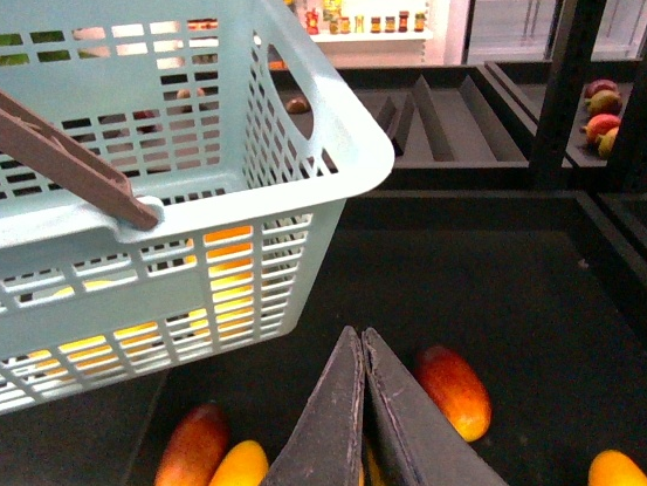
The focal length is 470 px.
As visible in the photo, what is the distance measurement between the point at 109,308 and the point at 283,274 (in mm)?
100

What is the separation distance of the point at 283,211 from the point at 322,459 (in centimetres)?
15.1

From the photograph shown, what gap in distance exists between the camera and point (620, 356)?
1.953 ft

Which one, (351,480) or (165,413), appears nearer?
(351,480)

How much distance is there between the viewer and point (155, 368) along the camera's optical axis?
0.32 m

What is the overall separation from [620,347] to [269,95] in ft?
1.83

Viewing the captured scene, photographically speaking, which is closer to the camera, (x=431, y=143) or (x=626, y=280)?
(x=626, y=280)

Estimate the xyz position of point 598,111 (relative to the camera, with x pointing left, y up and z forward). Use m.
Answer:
(-0.705, 0.337, 1.187)

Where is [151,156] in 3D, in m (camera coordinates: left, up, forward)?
(0.174, 0.088, 0.469)

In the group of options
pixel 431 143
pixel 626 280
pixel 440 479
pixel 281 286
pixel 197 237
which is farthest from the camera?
pixel 431 143

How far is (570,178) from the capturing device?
0.90 m

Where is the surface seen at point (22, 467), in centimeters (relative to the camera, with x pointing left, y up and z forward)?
(31.5, -23.5, 48.3)

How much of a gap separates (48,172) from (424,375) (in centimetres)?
46.6

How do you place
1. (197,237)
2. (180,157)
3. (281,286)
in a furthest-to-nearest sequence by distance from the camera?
(180,157), (281,286), (197,237)

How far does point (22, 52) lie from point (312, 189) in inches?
11.85

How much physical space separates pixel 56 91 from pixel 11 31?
0.05 metres

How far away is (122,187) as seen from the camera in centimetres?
17.6

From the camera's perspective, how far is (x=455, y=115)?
1311mm

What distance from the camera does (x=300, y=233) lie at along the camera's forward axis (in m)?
0.27

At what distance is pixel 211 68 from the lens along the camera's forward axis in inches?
16.59

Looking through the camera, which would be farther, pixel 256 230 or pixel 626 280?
pixel 626 280

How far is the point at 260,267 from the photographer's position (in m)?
0.27

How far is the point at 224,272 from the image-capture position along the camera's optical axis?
10.29 inches
